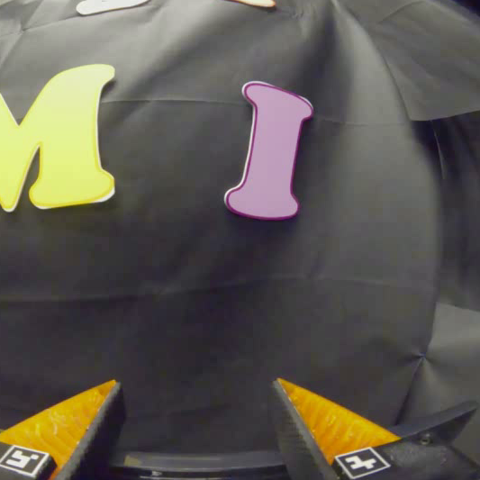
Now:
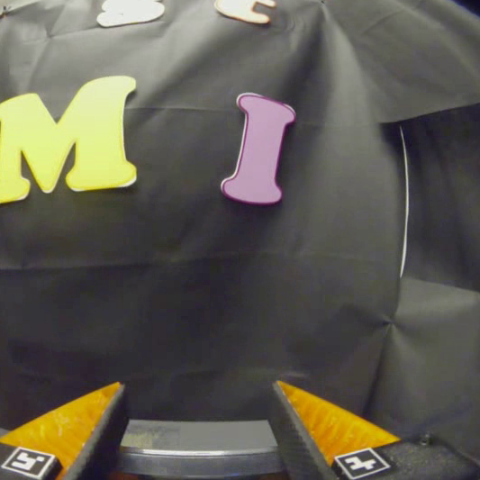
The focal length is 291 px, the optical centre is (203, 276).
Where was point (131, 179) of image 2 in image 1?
[108, 192]
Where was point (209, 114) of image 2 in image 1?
[207, 107]
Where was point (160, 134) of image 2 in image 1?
[146, 133]
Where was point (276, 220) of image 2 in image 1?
[291, 238]
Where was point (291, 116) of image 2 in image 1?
[308, 110]
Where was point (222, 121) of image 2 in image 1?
[225, 115]
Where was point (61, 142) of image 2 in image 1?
[24, 148]
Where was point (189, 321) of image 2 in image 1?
[187, 362]
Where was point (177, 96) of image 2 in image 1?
[167, 85]
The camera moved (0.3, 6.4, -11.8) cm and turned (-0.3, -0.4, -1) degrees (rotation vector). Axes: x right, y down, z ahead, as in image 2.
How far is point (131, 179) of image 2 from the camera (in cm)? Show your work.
Same point in image 1: (108, 192)
Lens distortion: too large to triangulate
Estimated depth: about 53.9 cm
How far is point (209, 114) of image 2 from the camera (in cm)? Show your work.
Same point in image 1: (207, 107)
Lens distortion: too large to triangulate
Estimated depth: about 51.6 cm
